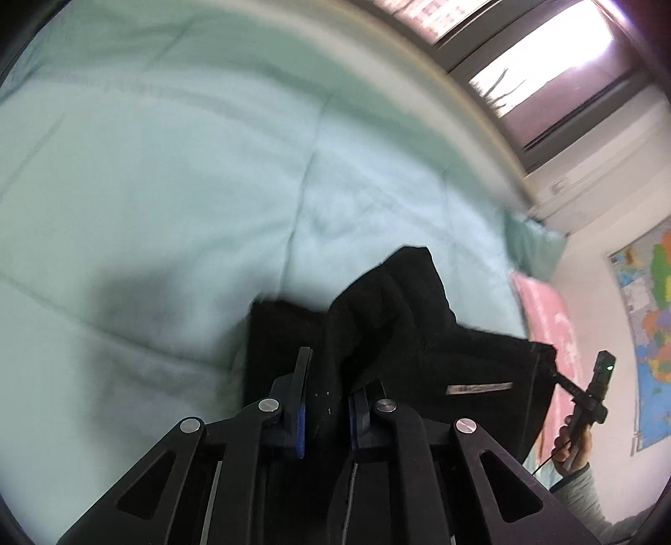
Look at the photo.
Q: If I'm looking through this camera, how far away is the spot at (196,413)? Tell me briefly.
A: Roughly 0.167 m.
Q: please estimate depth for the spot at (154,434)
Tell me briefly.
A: About 0.137 m from the camera.
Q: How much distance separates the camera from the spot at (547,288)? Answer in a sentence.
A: I'd estimate 0.670 m.
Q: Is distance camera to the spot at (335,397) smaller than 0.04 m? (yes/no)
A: No
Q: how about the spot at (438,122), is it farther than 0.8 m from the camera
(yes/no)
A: No
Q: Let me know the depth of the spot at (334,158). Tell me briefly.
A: Estimated at 0.338 m.
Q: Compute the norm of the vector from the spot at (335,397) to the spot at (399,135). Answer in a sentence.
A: It's about 0.600 m.
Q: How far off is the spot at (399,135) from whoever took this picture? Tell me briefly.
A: Around 0.515 m.
